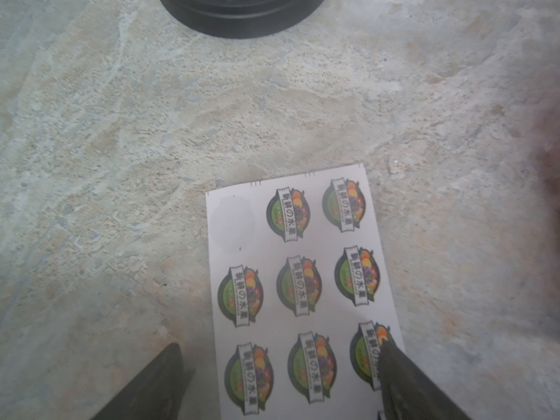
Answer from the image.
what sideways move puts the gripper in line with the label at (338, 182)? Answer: Right: 1.0 inches
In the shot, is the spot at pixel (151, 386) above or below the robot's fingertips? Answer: Below
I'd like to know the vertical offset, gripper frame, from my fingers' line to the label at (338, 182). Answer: Up: 1.9 inches
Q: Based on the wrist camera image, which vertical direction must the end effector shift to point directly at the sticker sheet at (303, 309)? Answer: Up
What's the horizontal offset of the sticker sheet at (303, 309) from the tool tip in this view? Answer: Right: 0.4 inches
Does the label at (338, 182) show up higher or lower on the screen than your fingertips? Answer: Higher
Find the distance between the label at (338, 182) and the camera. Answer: Roughly 4.4 inches
